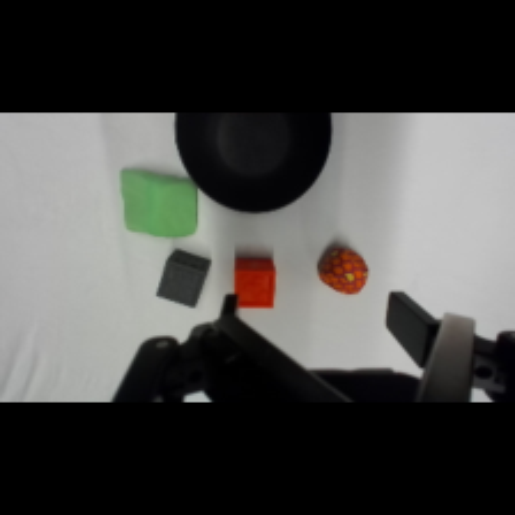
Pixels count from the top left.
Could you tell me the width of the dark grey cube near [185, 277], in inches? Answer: Around 2.1 in across.
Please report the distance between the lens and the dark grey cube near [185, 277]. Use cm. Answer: Close to 37.4 cm.
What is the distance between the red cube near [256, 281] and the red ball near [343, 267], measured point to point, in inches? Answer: roughly 4.6 in
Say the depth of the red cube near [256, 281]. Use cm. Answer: That's 38.0 cm.
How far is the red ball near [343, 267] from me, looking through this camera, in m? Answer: Its depth is about 0.369 m.
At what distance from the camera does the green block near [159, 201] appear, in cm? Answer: About 34.7 cm.
